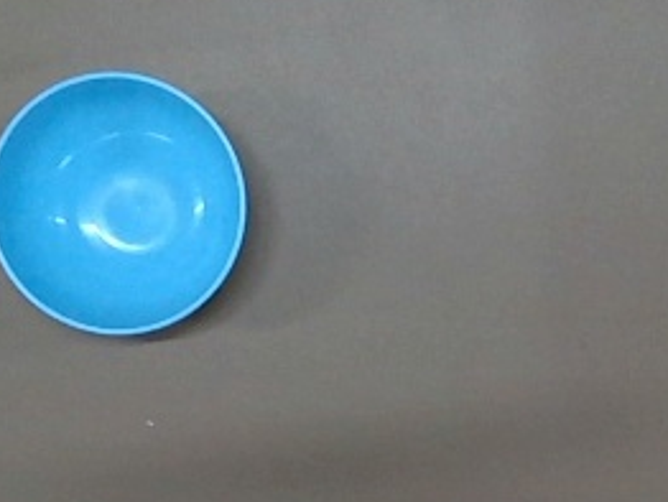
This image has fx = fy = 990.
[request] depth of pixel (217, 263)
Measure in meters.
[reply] 0.535 metres.
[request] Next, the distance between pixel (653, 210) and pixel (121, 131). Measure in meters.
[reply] 0.302 metres.
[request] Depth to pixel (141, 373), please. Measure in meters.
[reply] 0.573 metres.
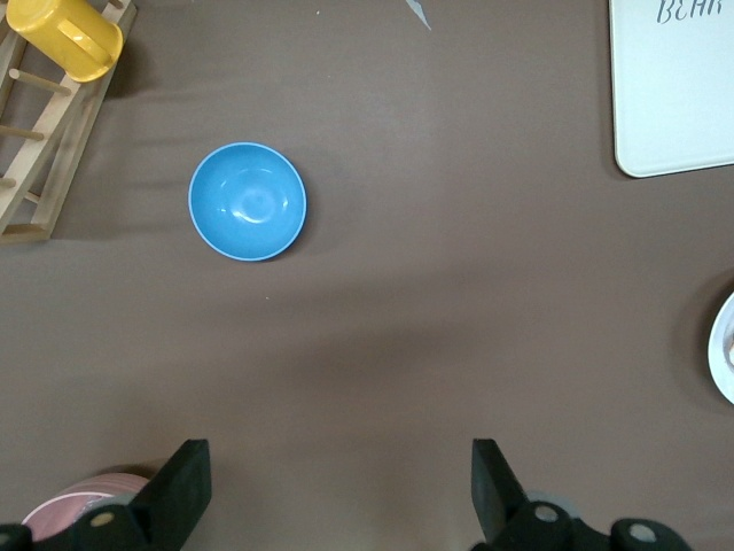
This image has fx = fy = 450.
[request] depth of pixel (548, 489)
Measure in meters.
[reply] 0.650 metres.
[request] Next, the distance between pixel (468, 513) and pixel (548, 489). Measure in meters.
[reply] 0.123 metres.
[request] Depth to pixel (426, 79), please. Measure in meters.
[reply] 0.541 metres.
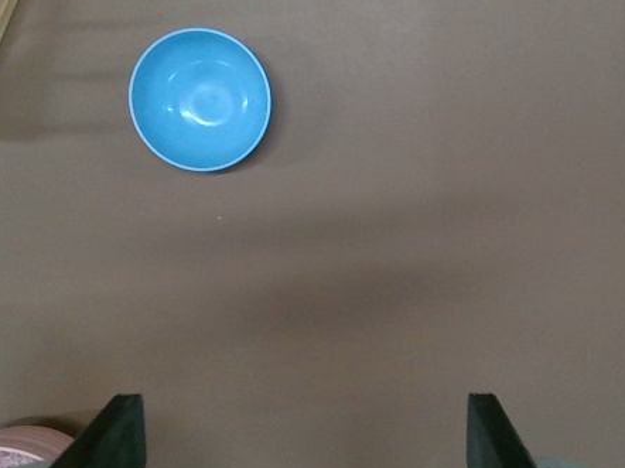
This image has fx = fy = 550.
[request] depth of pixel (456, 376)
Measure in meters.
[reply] 0.637 metres.
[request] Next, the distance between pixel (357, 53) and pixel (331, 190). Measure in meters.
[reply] 0.146 metres.
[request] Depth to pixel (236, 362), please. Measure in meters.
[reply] 0.641 metres.
